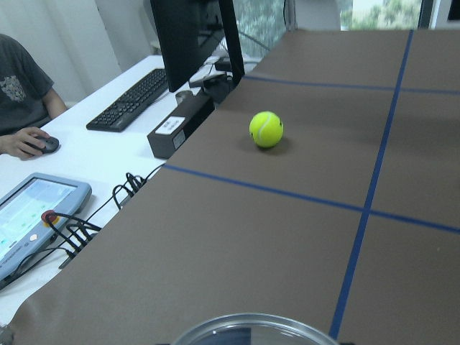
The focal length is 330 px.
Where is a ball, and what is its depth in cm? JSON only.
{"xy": [266, 126], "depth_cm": 64.4}
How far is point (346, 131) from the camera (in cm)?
68.3
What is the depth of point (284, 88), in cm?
86.6
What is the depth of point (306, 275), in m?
0.443
